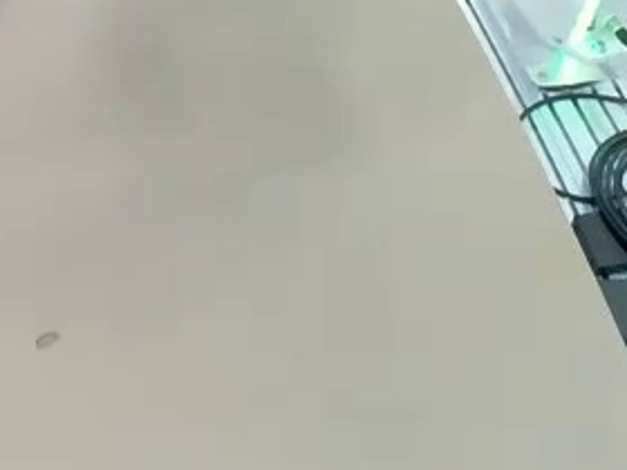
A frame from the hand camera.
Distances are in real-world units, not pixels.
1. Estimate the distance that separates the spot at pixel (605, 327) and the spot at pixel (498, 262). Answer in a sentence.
The 3D distance between the spot at pixel (605, 327) and the spot at pixel (498, 262) comes to 8.3 cm.
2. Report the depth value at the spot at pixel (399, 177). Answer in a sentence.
The spot at pixel (399, 177) lies at roughly 56.9 cm from the camera.
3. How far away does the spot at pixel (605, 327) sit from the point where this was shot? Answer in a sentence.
Along the camera's viewing axis, the spot at pixel (605, 327) is 49.9 cm out.
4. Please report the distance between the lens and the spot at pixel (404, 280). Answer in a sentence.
The distance between the lens and the spot at pixel (404, 280) is 51.7 cm.
